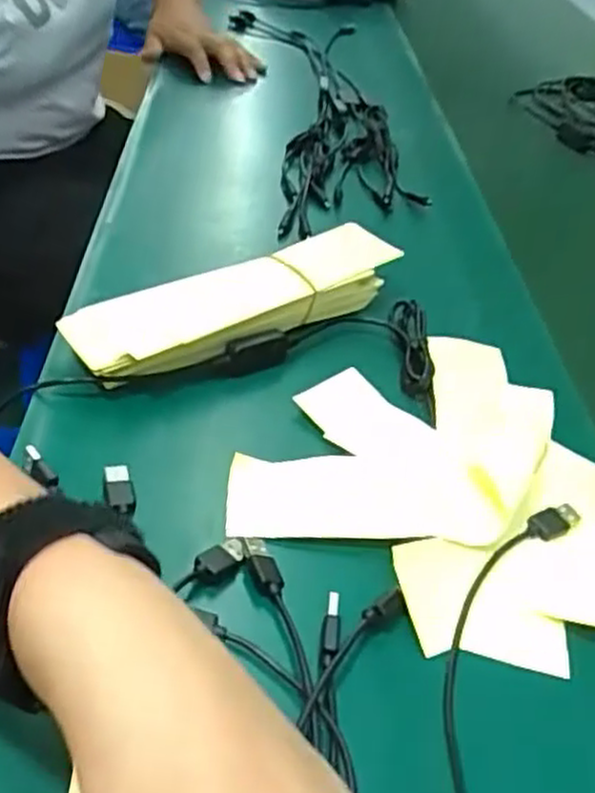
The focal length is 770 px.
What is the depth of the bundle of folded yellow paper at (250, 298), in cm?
51.4
